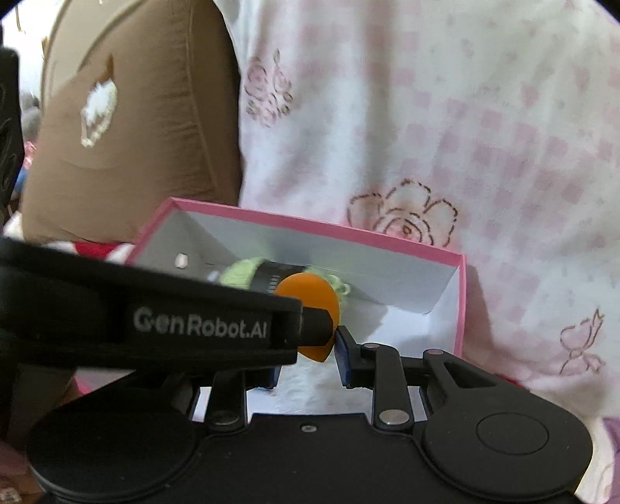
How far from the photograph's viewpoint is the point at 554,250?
0.166 m

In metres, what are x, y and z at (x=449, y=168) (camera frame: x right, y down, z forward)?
(0.105, -0.075, 0.187)

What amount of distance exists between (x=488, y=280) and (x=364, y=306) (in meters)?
0.130

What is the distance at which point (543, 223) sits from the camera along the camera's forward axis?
0.164m

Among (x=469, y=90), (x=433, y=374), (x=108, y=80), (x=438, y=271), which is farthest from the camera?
(x=108, y=80)

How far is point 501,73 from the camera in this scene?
0.409 feet

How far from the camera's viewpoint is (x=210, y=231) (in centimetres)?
29.2

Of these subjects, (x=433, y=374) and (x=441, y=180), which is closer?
(x=433, y=374)

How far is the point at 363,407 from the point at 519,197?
207 mm

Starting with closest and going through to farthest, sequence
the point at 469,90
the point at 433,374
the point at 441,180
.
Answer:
the point at 433,374
the point at 469,90
the point at 441,180

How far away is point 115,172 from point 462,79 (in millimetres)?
393

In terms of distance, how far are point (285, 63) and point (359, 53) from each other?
0.063 metres

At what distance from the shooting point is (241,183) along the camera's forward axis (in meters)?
0.332

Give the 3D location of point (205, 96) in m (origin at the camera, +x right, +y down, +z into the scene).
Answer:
(-0.111, -0.187, 0.258)

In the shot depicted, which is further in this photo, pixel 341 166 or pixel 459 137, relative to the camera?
pixel 341 166

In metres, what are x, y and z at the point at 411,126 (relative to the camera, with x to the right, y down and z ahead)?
(0.075, -0.104, 0.183)

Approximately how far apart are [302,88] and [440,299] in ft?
0.716

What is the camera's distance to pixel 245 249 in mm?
296

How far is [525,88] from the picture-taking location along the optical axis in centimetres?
12.0

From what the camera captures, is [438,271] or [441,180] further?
[438,271]

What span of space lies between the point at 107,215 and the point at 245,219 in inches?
10.38

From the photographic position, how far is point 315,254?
25.9cm

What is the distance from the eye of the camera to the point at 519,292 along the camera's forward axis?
19.2cm
